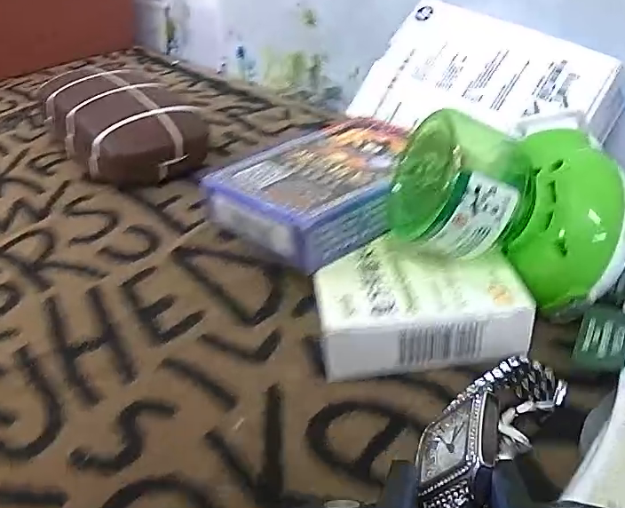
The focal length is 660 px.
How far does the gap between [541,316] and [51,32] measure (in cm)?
53.2

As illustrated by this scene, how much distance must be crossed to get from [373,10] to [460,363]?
20.0 cm

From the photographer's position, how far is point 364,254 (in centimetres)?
20.9

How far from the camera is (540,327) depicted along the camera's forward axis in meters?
0.194

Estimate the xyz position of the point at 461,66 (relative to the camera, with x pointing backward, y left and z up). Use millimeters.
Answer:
(-283, -63, 85)

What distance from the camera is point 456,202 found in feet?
0.613

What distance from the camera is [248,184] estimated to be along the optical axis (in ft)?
0.737

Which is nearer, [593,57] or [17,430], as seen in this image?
[17,430]

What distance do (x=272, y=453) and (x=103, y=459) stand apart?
0.161ft

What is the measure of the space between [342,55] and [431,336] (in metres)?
0.205

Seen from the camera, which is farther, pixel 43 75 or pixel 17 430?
pixel 43 75

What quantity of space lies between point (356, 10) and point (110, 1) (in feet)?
1.178

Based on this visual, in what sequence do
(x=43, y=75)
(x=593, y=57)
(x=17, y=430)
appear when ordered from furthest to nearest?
1. (x=43, y=75)
2. (x=593, y=57)
3. (x=17, y=430)

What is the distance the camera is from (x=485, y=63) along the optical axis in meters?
0.274

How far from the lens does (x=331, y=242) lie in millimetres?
206

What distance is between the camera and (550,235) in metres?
0.189

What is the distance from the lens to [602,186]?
18.6 cm

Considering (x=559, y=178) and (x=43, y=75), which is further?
(x=43, y=75)

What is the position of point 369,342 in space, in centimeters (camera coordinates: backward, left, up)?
(-18.4, -1.6, -2.5)

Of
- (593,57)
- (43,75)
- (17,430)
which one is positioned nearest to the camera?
(17,430)

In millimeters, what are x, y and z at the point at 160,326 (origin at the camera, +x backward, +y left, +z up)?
(-225, 53, -24)

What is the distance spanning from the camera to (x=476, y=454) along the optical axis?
0.120 metres

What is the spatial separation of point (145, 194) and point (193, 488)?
7.02 inches
